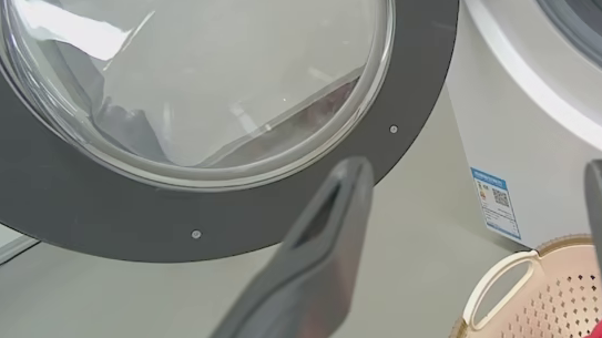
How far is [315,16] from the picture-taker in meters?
0.446

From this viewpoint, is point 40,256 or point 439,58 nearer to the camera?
point 439,58

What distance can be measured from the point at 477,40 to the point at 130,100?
32.6cm

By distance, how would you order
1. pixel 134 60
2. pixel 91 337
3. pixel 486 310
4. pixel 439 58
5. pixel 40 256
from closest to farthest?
pixel 134 60 < pixel 439 58 < pixel 486 310 < pixel 91 337 < pixel 40 256

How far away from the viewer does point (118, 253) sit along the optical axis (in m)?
0.494

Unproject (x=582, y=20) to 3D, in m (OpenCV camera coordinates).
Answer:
(0.247, -0.137, 0.448)

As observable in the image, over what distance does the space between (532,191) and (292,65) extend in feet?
1.039

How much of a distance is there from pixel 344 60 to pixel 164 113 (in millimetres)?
145

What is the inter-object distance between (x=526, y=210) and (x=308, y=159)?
0.963 feet

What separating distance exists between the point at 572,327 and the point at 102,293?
77.8 centimetres

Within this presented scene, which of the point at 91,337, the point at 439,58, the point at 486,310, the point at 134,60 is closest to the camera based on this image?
the point at 134,60

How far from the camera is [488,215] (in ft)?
2.281

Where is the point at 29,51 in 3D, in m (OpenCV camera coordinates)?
(-0.173, -0.078, 0.415)

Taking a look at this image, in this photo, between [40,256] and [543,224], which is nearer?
[543,224]

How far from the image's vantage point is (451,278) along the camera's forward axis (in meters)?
0.748

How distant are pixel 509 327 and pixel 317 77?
29.9 centimetres

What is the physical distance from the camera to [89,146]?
44.7cm

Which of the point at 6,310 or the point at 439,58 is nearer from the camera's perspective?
the point at 439,58

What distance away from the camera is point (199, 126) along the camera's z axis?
0.455 meters

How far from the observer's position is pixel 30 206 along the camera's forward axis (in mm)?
462

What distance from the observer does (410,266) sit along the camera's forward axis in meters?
0.803

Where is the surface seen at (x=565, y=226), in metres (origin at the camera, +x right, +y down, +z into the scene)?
(0.294, 0.065, 0.574)

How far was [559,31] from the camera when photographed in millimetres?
470
